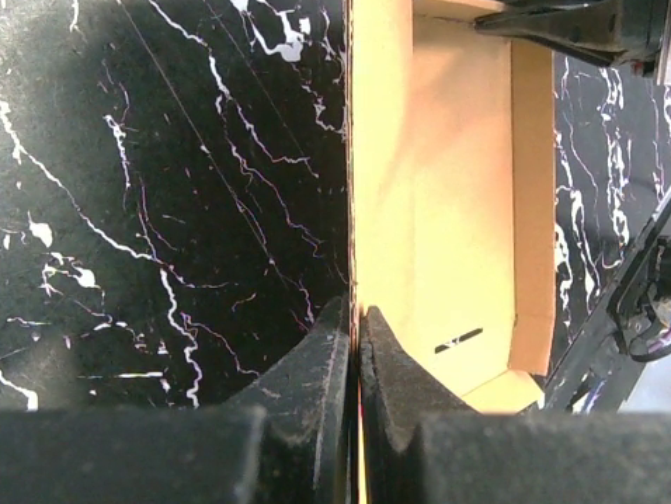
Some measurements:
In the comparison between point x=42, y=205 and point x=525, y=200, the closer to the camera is point x=42, y=205.
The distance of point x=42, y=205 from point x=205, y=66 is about three inches.
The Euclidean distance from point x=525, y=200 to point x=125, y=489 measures fourteen inches.
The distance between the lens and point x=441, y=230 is thirteen inches.
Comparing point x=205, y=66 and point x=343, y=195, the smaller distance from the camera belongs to point x=205, y=66.
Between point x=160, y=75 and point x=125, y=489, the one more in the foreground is point x=125, y=489.
